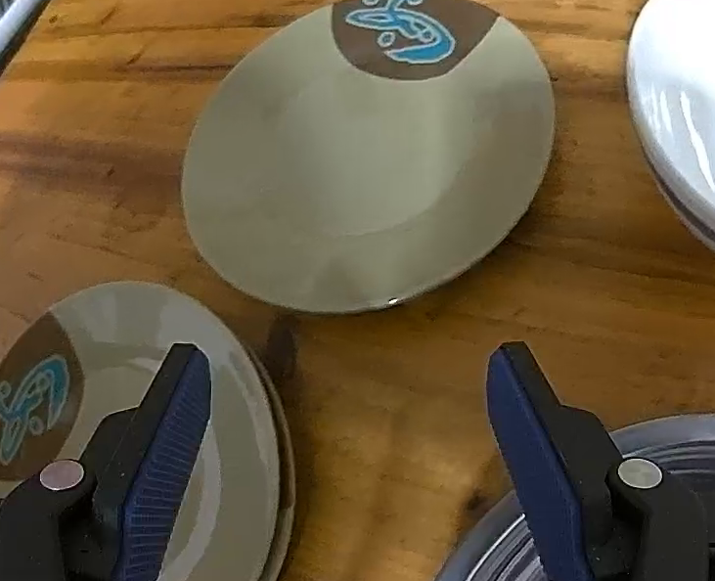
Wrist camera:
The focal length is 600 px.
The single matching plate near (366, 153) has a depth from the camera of 9.0 inches.
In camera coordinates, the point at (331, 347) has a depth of 8.3 inches.
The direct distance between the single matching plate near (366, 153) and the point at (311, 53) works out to 2.4 inches.
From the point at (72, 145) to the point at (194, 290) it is 5.6 inches.
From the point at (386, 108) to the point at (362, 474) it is 5.5 inches.
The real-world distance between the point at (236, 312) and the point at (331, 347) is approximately 1.7 inches.
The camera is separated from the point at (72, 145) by 12.1 inches.
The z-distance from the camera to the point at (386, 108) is 9.2 inches.
